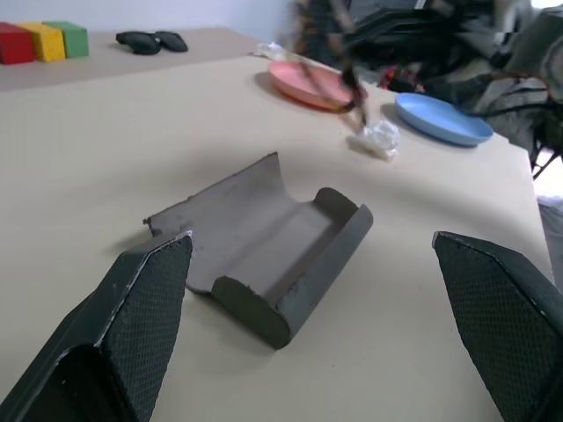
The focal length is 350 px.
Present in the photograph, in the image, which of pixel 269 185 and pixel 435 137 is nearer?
pixel 269 185

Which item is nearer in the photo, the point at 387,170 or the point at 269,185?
the point at 269,185

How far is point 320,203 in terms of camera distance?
31.6 cm

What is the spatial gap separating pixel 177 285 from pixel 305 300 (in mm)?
131

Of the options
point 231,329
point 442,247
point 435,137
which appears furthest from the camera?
point 435,137

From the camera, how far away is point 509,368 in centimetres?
6.9

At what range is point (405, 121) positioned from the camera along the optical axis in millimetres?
634

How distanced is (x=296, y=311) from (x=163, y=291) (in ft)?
0.434

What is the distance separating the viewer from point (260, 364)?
19.4 centimetres

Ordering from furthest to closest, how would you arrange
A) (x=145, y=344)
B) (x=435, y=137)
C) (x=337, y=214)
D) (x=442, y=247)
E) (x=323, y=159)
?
(x=435, y=137), (x=323, y=159), (x=337, y=214), (x=442, y=247), (x=145, y=344)

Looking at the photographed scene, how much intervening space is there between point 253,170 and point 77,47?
38.3 cm

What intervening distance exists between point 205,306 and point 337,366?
88 mm

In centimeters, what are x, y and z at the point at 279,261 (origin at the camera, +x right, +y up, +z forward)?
(-0.2, -3.7, 26.4)

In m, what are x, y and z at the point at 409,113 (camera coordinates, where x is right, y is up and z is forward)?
(0.223, 0.173, 0.602)

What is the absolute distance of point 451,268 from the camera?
0.093m

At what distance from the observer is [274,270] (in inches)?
10.03

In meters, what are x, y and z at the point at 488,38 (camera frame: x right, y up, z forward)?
(0.139, 0.118, 0.229)

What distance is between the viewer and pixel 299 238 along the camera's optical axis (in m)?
0.290

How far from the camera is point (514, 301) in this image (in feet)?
0.221

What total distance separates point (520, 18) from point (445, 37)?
0.069 metres

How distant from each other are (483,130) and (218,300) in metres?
0.666

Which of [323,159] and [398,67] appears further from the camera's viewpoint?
[323,159]

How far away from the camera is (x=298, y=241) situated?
28.8 cm
